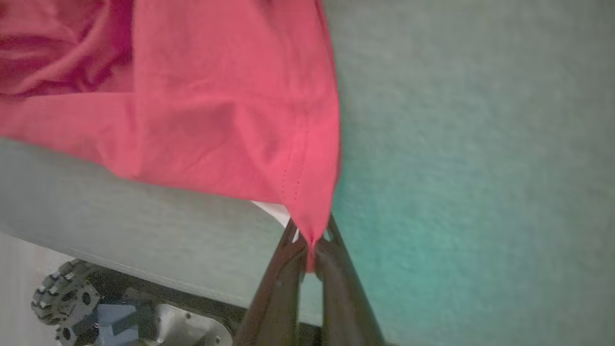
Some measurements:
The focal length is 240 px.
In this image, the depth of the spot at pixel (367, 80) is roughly 104 mm.
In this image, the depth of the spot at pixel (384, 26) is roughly 101 mm.
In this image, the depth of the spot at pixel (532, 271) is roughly 105 mm.
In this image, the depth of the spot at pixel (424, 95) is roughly 100 mm.
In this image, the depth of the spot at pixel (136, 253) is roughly 154 mm.
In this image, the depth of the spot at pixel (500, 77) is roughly 93 mm.
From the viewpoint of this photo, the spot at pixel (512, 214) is 101 mm away.
